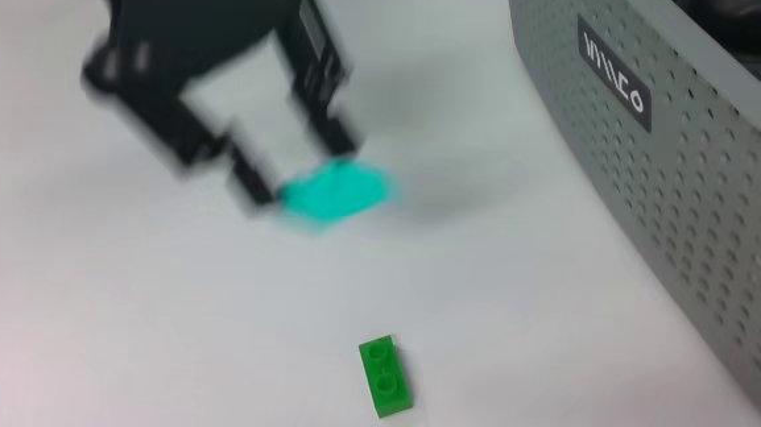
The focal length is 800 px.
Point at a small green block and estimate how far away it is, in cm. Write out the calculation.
Location: (387, 381)
Opposite edges: (368, 382), (401, 371)
Apparent span = √((401 − 368)² + (382 − 371)²) = 35 px
Physical span ≈ 1.5 cm
Distance = focal length × physical span ÷ apparent span = 800 × 1.5 ÷ 35 = 34.3 cm
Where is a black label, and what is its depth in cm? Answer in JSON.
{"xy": [627, 87], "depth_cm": 30.1}
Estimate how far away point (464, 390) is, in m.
0.343
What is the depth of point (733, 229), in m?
0.262
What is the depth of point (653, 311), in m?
0.347
